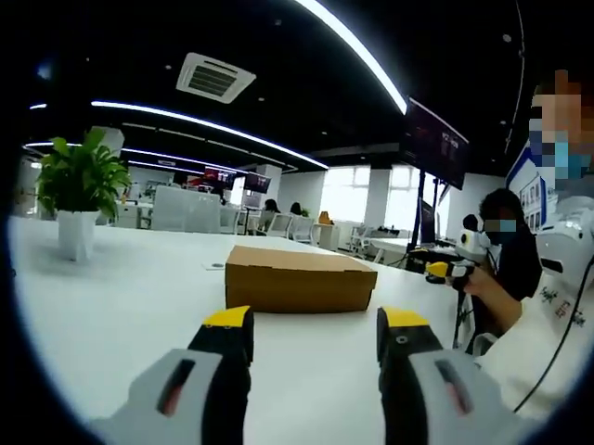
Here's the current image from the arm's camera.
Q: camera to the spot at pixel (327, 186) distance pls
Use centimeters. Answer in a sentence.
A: The distance from the camera to the spot at pixel (327, 186) is 606.0 centimeters.
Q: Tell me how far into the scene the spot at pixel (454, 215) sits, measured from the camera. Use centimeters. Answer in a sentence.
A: Seen from the camera, the spot at pixel (454, 215) lies at a depth of 354.6 centimeters.
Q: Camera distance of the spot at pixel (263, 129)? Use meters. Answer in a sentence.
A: From the lens, the spot at pixel (263, 129) is about 3.886 meters away.
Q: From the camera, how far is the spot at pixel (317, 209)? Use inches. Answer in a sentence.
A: Measured from the camera, the spot at pixel (317, 209) is 230.4 inches away.
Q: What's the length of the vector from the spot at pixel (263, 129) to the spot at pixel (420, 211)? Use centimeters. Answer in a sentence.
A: The real-world distance between the spot at pixel (263, 129) and the spot at pixel (420, 211) is approximately 399.6 centimeters.
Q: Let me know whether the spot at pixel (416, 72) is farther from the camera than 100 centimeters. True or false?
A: true
